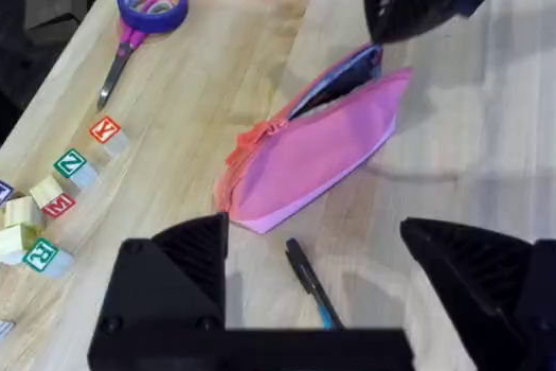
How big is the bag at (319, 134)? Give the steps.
True span ≈ 22.2 cm
Edges: (220, 209), (408, 69)
Span in pixels = √((408 − 220)² + (209 − 69)²) = 234 px
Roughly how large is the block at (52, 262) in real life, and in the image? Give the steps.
True span ≈ 4.0 cm
Edges: (31, 249), (65, 270)
Span in pixels = √((65 − 31)² + (270 − 249)²) = 40 px
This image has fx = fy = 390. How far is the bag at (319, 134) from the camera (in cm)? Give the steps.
Depth = focal length × true span ÷ span in pixels = 390 × 22.2 ÷ 234 = 37.0 cm
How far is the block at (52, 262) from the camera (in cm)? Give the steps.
Depth = focal length × true span ÷ span in pixels = 390 × 4.0 ÷ 40 = 39.0 cm
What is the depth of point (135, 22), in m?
0.527
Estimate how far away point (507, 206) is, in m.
0.385
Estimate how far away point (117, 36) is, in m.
0.554
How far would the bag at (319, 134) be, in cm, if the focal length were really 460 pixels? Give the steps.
Depth = focal length × true span ÷ span in pixels = 460 × 22.2 ÷ 234 = 43.6 cm
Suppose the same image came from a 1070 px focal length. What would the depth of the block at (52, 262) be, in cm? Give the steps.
Depth = focal length × true span ÷ span in pixels = 1070 × 4.0 ÷ 40 = 107.0 cm
